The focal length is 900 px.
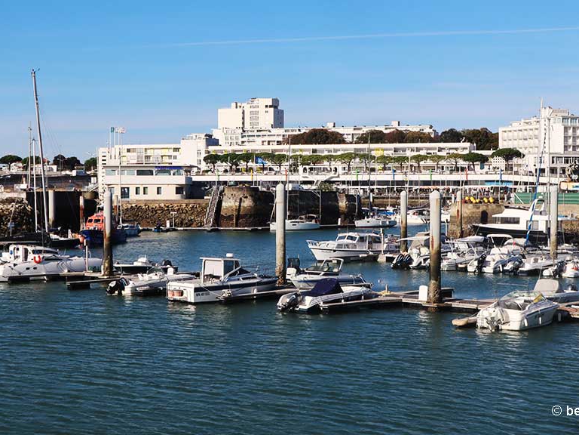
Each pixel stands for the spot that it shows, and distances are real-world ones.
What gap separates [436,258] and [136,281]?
15600 millimetres

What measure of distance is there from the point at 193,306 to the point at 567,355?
17.9 metres

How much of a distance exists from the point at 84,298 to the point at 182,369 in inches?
674

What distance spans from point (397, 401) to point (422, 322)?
11.9 meters

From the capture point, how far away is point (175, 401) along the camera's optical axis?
26.2 metres

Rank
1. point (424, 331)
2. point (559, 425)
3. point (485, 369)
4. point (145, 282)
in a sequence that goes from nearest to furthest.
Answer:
point (559, 425), point (485, 369), point (424, 331), point (145, 282)

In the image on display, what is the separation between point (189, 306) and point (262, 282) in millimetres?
3931

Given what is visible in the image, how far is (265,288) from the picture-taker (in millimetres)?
44153

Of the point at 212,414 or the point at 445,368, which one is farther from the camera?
the point at 445,368

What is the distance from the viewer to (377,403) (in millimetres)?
25913

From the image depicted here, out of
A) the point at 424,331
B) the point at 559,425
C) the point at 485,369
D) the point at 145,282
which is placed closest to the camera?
the point at 559,425

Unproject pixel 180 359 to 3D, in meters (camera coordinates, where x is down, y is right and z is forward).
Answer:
(4.98, -3.82, 31.49)

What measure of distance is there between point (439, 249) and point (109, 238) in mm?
19649

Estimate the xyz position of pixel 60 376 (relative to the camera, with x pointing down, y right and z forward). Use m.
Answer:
(5.17, -7.45, 29.26)

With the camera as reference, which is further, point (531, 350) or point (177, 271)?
point (177, 271)

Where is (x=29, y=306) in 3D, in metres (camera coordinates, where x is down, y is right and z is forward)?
(4.26, -12.53, 43.22)

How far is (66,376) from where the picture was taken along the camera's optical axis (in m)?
29.3

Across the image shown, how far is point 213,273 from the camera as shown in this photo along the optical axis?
1736 inches

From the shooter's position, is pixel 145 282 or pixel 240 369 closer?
pixel 240 369

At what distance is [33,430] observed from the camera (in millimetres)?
23702

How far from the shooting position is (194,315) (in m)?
40.2

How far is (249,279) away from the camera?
144 feet

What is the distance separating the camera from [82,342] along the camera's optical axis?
34.8 m
